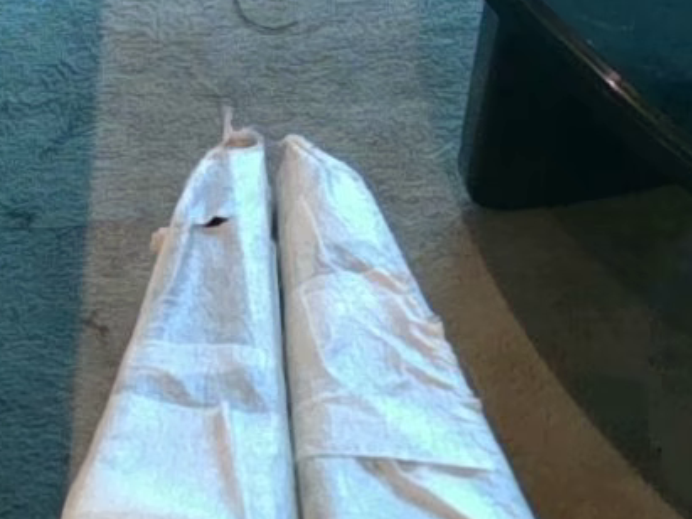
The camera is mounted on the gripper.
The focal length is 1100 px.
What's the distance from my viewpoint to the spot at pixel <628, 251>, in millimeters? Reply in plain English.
The camera is 879 mm from the spot at pixel <628, 251>.
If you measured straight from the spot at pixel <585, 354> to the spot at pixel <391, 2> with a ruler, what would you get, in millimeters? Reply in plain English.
My estimate is 350 mm.
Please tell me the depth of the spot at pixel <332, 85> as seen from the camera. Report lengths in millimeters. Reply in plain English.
That's 919 mm.
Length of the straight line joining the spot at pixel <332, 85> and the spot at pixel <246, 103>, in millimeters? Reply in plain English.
About 75 mm.
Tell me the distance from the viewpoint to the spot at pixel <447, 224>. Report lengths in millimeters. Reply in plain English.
Around 871 mm.
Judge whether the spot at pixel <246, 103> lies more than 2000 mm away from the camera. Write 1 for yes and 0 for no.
0
